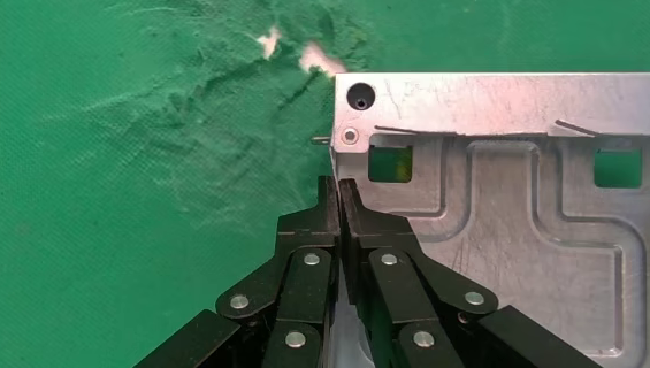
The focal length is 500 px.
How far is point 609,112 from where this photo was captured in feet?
0.484

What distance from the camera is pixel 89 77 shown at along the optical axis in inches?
6.52

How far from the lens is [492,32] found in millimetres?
181

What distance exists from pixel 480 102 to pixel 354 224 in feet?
0.182

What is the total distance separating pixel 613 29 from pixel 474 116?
8.1cm

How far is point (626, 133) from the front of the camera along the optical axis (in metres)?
0.147

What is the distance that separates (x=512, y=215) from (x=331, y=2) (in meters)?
0.094

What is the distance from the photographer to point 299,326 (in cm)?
9.2

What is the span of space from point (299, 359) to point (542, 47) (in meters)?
0.151

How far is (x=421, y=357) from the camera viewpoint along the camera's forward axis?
84 mm

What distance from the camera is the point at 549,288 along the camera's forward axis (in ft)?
0.503

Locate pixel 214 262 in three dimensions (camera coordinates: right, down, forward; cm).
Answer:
(-3.7, 2.7, 16.9)

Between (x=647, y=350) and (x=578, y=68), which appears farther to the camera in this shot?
(x=578, y=68)

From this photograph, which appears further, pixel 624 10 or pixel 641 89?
pixel 624 10

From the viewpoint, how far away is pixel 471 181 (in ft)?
0.515

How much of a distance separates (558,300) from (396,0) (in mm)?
113

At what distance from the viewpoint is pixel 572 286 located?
6.03 inches

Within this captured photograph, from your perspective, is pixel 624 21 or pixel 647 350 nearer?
pixel 647 350

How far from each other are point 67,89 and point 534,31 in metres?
0.164

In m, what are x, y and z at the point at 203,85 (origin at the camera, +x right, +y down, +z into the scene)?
(-0.041, -0.033, 0.169)

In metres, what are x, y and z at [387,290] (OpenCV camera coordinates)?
(0.013, 0.022, 0.102)
